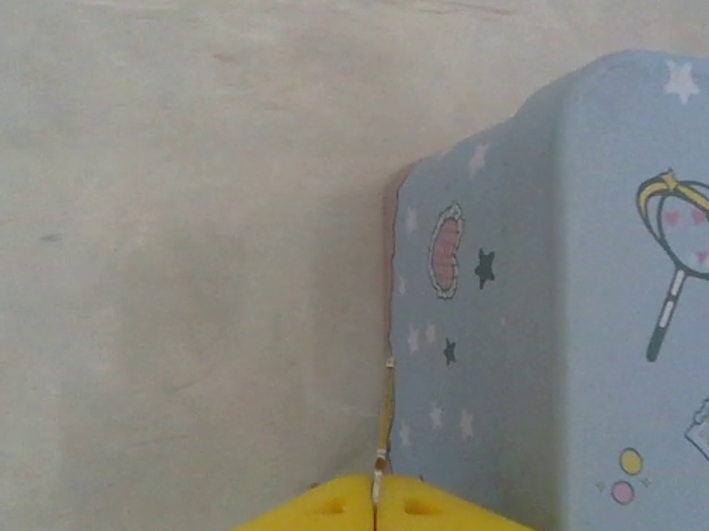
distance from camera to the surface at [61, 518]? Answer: 12.6 cm.
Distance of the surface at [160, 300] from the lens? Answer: 13.3 cm.
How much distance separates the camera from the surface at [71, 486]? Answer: 12.7 cm.
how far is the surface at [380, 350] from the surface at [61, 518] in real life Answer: 8.0 cm.
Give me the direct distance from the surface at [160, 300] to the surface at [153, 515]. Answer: 4.8 cm.
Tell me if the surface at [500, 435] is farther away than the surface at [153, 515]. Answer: Nope.
